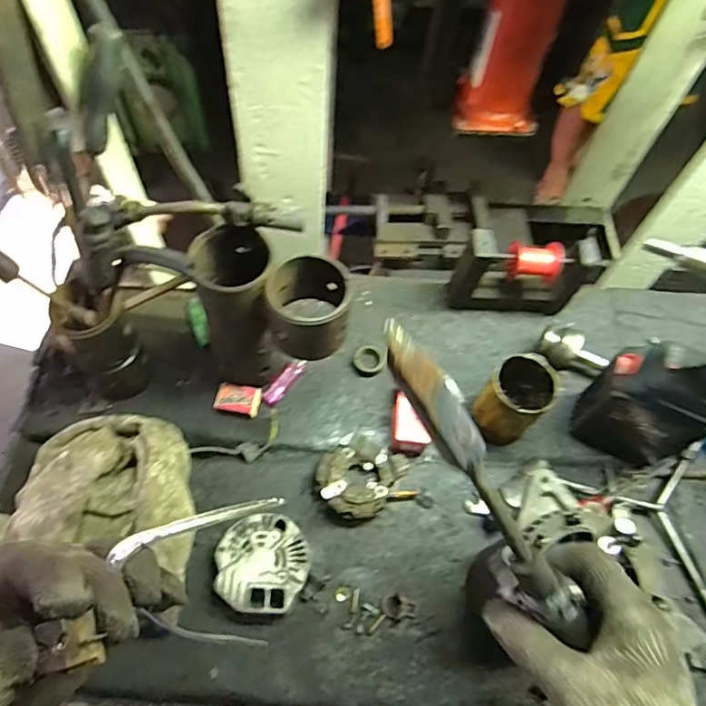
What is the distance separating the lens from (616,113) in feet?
3.56

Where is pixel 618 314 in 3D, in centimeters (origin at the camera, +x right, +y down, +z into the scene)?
(40.5, -5.9, 83.5)

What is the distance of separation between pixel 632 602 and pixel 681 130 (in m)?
1.15

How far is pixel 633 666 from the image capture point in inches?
11.38

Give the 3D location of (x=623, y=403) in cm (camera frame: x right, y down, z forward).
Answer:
(31.2, 6.0, 63.1)

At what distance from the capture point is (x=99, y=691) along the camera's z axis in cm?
55.8

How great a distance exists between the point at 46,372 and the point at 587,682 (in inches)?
28.20

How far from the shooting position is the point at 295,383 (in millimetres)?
729

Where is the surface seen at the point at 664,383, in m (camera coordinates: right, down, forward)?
(0.333, 0.034, 0.586)

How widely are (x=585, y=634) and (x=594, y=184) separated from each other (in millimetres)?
1135

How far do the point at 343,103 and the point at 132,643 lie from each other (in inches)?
82.49

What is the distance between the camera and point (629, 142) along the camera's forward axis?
1124mm

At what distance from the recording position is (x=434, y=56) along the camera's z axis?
1.84 m

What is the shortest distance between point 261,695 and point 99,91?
0.64 meters

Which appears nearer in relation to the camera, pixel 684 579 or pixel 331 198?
pixel 684 579

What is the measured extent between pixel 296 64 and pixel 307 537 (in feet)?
1.94

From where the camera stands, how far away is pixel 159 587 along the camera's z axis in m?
0.26

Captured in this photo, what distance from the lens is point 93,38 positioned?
0.45 meters

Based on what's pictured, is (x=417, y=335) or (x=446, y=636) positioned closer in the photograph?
(x=446, y=636)

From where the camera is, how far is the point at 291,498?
65.3 cm

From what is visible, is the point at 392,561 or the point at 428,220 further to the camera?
the point at 428,220

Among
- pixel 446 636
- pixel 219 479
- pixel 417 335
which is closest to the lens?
pixel 446 636

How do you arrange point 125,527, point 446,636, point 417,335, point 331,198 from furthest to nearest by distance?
point 331,198 → point 417,335 → point 446,636 → point 125,527
